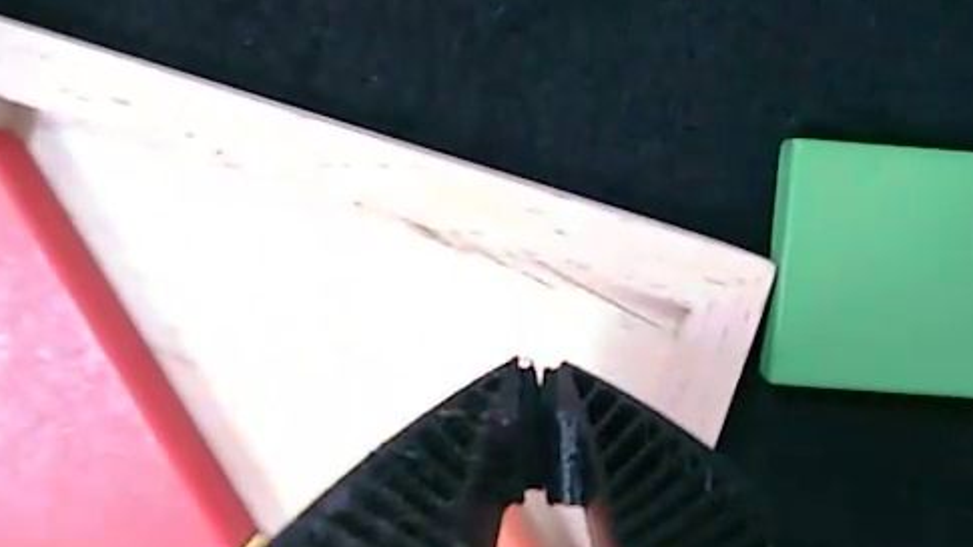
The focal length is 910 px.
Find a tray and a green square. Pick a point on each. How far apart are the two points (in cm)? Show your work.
Tray: pixel (380, 181), depth ~ 12.8 cm
Green square: pixel (897, 269), depth ~ 13.1 cm
Offset across the image ~ 7.5 cm
Depth offset = 13.1 - 12.8 = 0.3 cm
Total distance = sqrt(offset across the image**2 + depth offset**2) = sqrt(7.5**2 + 0.3**2) = 7.5 cm
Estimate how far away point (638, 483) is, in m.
0.106
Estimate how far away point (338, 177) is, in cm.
12.8
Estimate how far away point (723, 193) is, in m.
0.138
